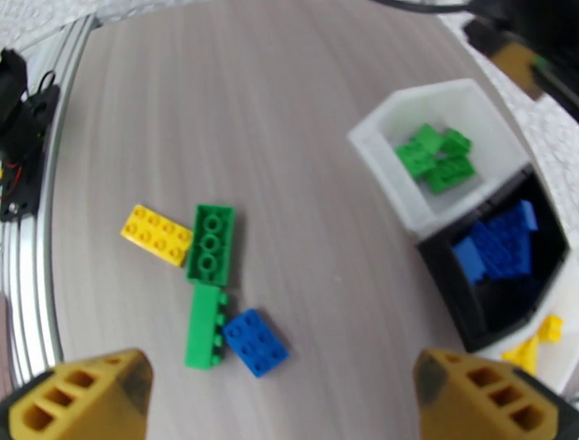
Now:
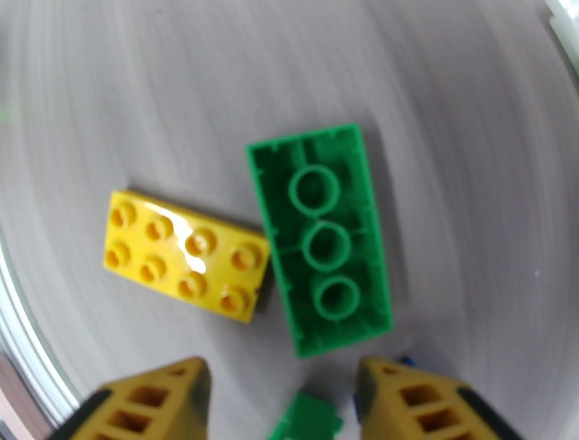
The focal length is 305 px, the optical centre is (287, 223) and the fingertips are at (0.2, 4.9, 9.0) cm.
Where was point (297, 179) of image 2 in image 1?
[207, 219]
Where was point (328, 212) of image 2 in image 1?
[215, 232]
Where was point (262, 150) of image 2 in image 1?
[200, 207]
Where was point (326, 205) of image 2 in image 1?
[215, 229]
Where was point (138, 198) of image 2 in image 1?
[147, 209]
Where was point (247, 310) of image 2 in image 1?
[178, 257]
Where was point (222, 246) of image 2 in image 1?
[176, 230]
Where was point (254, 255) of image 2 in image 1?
[187, 235]
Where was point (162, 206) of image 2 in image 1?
[155, 213]
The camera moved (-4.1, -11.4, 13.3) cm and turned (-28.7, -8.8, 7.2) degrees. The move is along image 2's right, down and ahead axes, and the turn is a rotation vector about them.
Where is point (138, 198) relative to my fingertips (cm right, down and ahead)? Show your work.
In image 1: (147, 209)
Lens distortion: small
With the camera's turn undone = (147, 209) rotated by (28.7, 8.8, -7.2) degrees = (174, 62)
Shift in y = 62 - 198 = -136 px
Pixels from centre = 62 - 223 = -161 px
Depth = (focal length · move down - pixels from centre · move ahead) / shift = (305 · (-11.4) - (-161) · 13.3) / (-136) = (-3477 - (-2141.3)) / (-136) = -1335.7 / (-136) = 9.8 cm
Right of the camera ≈ -5.3 cm
Down from the camera ≈ -0.9 cm
Offset = (right, down, depth) - fingertips = (-5.3, -0.9, 9.8) - (0.2, 4.9, 9.0) = (-5.5, -5.8, 0.8) cm
Between the fingers? no
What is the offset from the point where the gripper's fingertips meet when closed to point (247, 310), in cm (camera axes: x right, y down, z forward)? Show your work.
In image 1: (178, 257)
Lens distortion: small
With the camera's turn undone = (178, 257) rotated by (28.7, 8.8, -7.2) degrees = (219, 111)
Shift in y = 111 - 310 = -199 px
Pixels from centre = 111 - 223 = -112 px
Depth = (focal length · move down - pixels from centre · move ahead) / shift = (305 · (-11.4) - (-112) · 13.3) / (-199) = (-3477 - (-1489.6)) / (-199) = -1987.4 / (-199) = 10.0 cm
Right of the camera = (x - centre x) · depth / focal length = (247 - 287) · 10.0 / 305 = -1.3 cm
Down from the camera = (y - centre y) · depth / focal length = (310 - 223) · 10.0 / 305 = 2.9 cm
Offset = (right, down, depth) - fingertips = (-1.3, 2.9, 10.0) - (0.2, 4.9, 9.0) = (-1.5, -2.0, 1.0) cm
Between the fingers? no
